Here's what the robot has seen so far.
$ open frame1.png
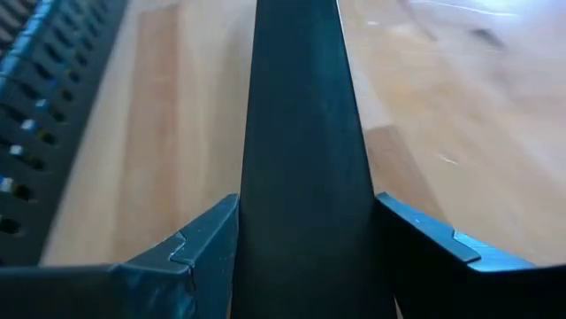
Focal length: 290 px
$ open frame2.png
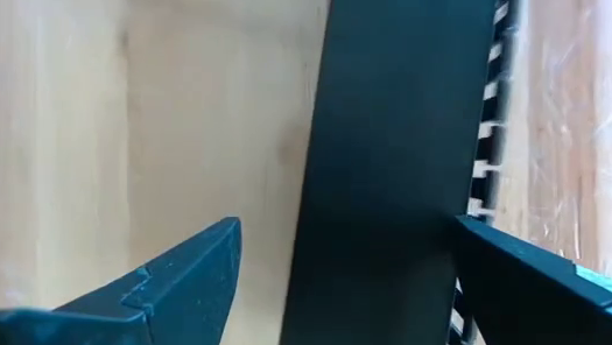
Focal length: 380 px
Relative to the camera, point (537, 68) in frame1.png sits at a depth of 12 cm.
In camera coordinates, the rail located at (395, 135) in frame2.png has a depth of 11 cm.
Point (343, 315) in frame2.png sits 11 cm from the camera.
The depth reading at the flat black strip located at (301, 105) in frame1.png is 11 cm.
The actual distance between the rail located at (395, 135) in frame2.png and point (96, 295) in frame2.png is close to 8 cm.
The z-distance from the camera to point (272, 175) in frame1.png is 10 cm.
